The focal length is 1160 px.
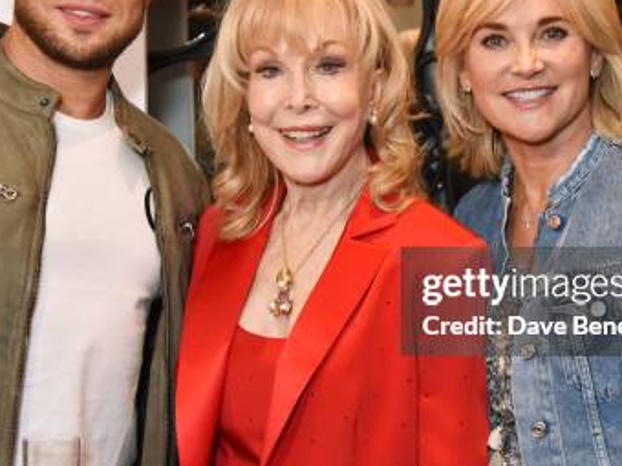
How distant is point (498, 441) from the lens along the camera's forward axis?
2130 mm

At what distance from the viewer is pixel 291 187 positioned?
7.71 feet

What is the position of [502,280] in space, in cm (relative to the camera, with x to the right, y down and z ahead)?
(37, 9, 225)

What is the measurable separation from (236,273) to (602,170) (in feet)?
2.41

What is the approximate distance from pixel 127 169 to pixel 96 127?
11 cm

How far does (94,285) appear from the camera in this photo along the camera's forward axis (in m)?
2.32

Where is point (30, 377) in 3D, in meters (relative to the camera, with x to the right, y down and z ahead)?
(-0.54, 0.28, 2.25)

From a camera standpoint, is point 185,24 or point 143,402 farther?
point 185,24

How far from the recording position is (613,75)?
2255 mm

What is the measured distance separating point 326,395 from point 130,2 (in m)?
0.99

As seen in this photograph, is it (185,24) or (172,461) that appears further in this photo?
(185,24)

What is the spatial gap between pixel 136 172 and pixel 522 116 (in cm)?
83

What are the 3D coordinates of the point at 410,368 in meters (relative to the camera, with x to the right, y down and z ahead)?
(0.17, 0.24, 2.04)

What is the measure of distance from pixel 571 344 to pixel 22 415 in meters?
1.05

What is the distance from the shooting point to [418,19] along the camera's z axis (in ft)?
11.1

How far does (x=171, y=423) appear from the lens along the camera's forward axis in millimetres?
2461

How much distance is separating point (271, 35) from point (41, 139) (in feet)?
1.70

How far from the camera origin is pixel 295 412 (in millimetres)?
2049

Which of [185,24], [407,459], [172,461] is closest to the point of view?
[407,459]

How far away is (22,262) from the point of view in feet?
7.32

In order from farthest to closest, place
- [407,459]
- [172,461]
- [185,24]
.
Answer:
[185,24] → [172,461] → [407,459]

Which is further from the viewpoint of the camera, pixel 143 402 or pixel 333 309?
pixel 143 402

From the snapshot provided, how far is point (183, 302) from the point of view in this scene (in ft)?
8.12
